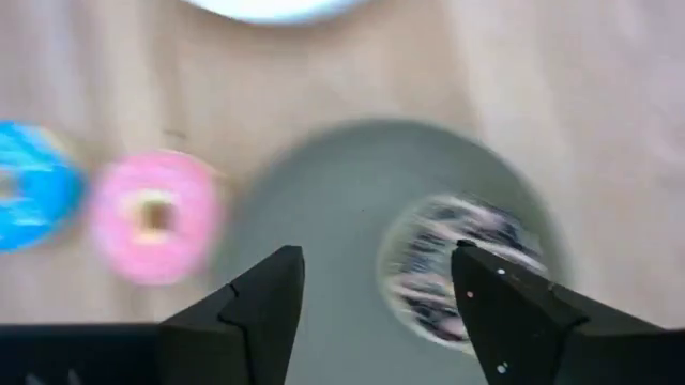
Question: Report the 3D vector pointing from the gripper's fingertips to the pink donut. Axes: x forward, y right, z down. Units: mm.
Answer: (97, -124, -9)

